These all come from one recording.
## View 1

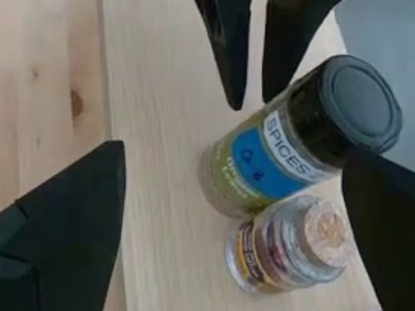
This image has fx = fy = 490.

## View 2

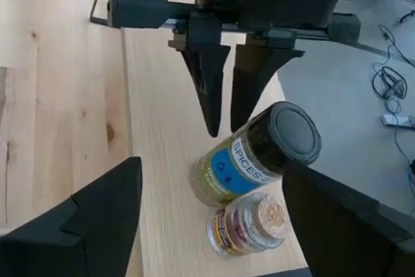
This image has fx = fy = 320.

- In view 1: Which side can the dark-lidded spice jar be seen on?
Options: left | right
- right
